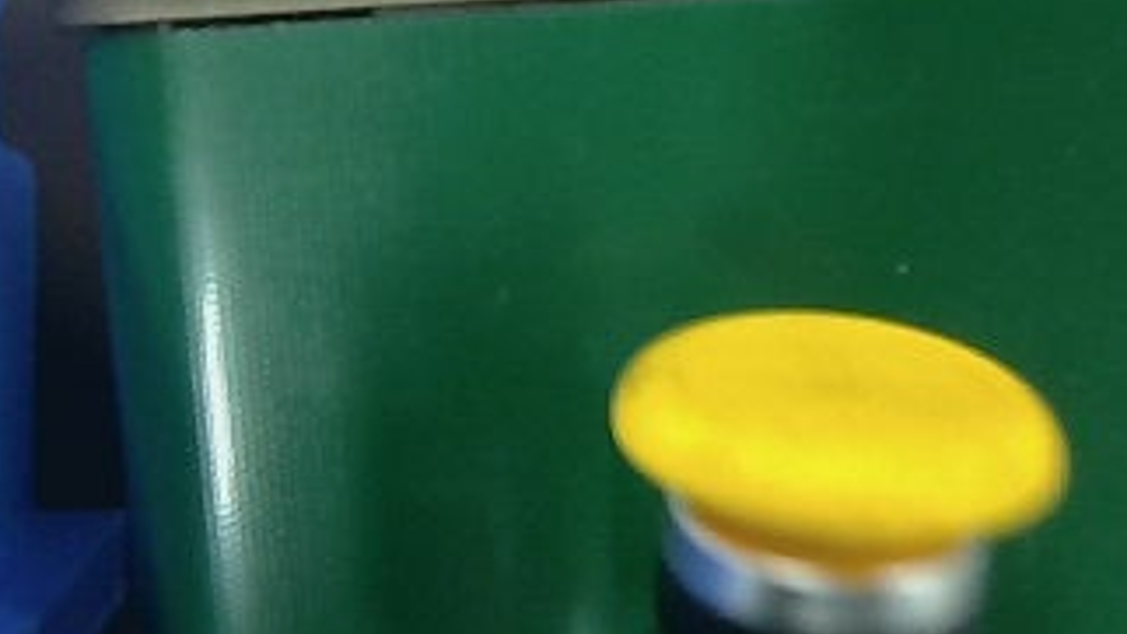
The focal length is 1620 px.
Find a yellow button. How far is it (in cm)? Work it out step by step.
Location: (838, 439)
Edge pixels: (617, 439), (1062, 439)
Size in the image = 1062 - 617 = 445 px
Actual size: about 4.1 cm
Depth = focal length * actual size / size in the image = 1620 * 4.1 / 445 = 14.9 cm
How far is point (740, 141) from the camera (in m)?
0.181
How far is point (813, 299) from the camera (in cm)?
18.3
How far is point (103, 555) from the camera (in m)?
0.215
